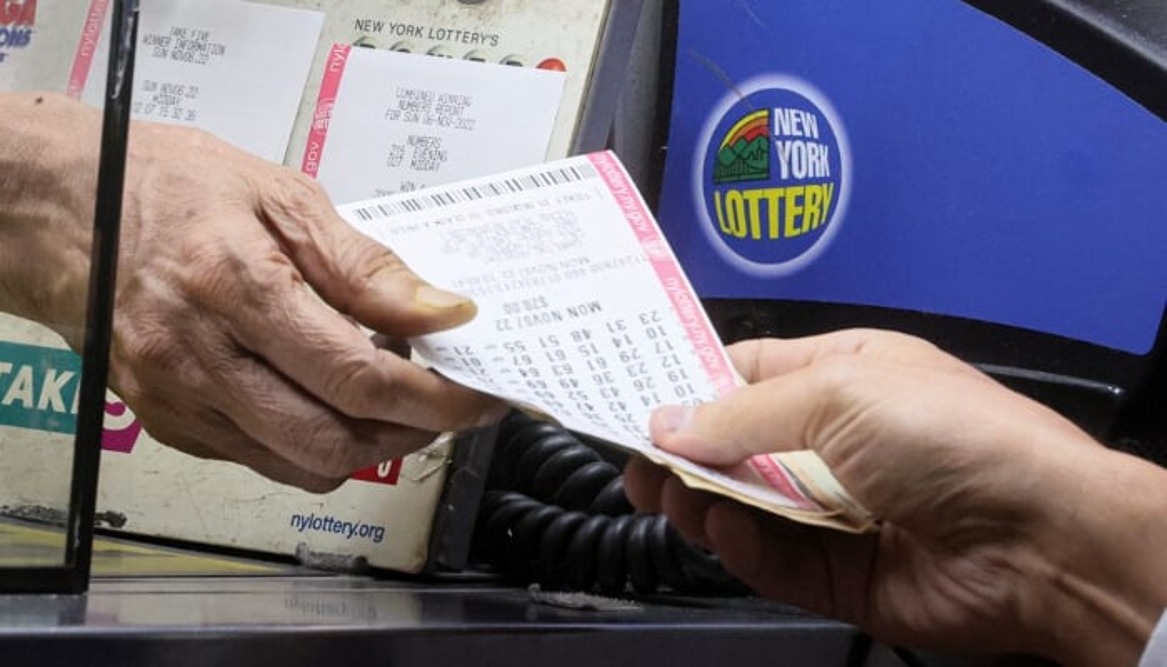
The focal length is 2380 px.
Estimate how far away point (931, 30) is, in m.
0.785
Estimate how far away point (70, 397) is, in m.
0.573
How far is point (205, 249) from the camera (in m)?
0.633
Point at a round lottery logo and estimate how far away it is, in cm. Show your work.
Pixel: (772, 175)
Opposite edges: (766, 275), (779, 77)
Apparent size = sqrt((779 - 766)^2 + (275 - 77)^2) = 198 px
True size ≈ 6.9 cm
Depth = focal length * true size / apparent size = 2380 * 6.9 / 198 = 82.9 cm
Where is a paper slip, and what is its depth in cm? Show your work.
Pixel: (584, 317)
Opposite edges: (419, 192), (869, 527)
Apparent size = sqrt((869 - 419)^2 + (527 - 192)^2) = 561 px
True size ≈ 15.2 cm
Depth = focal length * true size / apparent size = 2380 * 15.2 / 561 = 64.5 cm
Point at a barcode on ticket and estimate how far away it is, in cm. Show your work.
Pixel: (477, 192)
Opposite edges: (354, 214), (596, 170)
Apparent size = sqrt((596 - 354)^2 + (214 - 170)^2) = 246 px
True size ≈ 7.0 cm
Depth = focal length * true size / apparent size = 2380 * 7.0 / 246 = 67.7 cm
